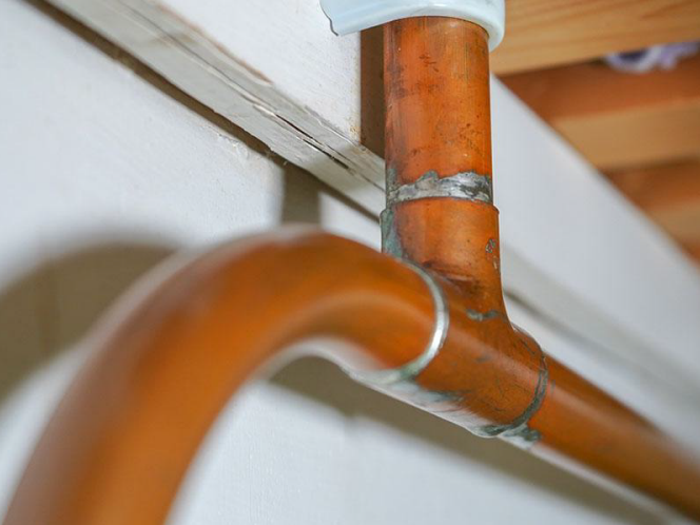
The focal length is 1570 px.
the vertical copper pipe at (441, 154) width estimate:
21 mm
